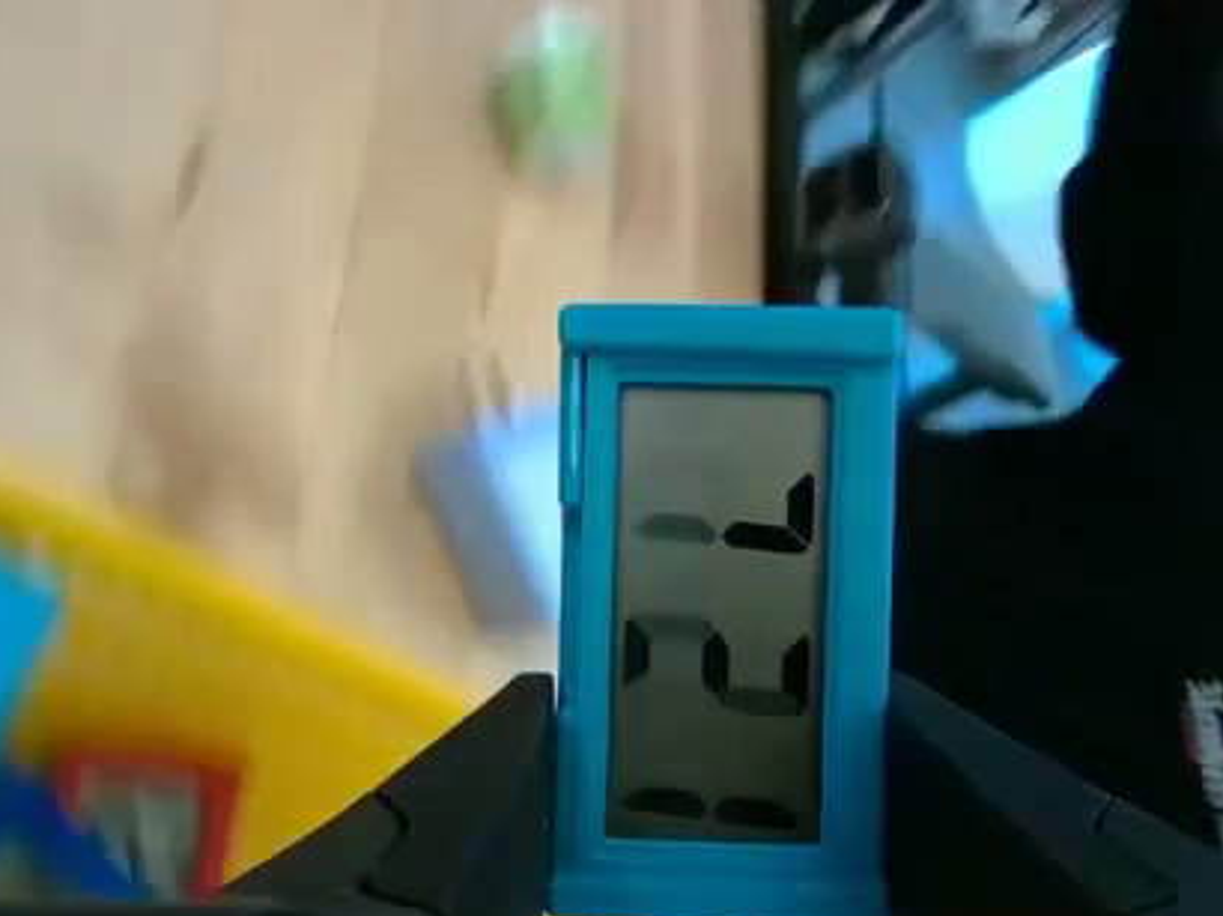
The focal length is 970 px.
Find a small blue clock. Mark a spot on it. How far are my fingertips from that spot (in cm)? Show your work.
Where the fingertips would meet: at (704, 716), depth ≈ 11.0 cm
Small blue clock: at (729, 401), depth ≈ 9.9 cm
Forward = object depth - fingertip depth = 9.9 - 11.0 = -1.1 cm
Right of the fingertips ≈ 0.2 cm
Down from the fingertips ≈ -3.4 cm
Straight-line distance = sqrt(forward^2 + right^2 + down^2) = sqrt((-1.1)^2 + 0.2^2 + (-3.4)^2) = 3.6 cm
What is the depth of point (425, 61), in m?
0.297
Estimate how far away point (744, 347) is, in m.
0.097
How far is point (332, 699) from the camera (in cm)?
22.5
